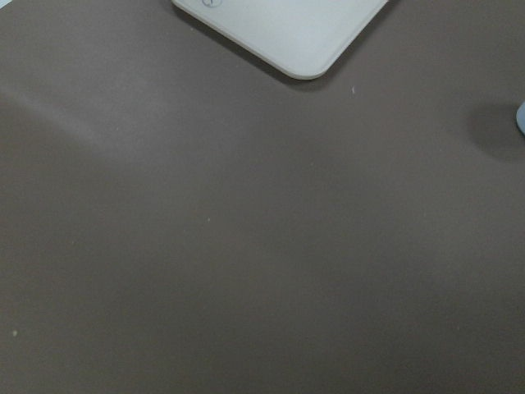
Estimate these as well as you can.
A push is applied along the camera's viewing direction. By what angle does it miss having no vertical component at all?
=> 65°
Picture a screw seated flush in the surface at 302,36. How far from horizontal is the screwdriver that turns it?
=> 89°
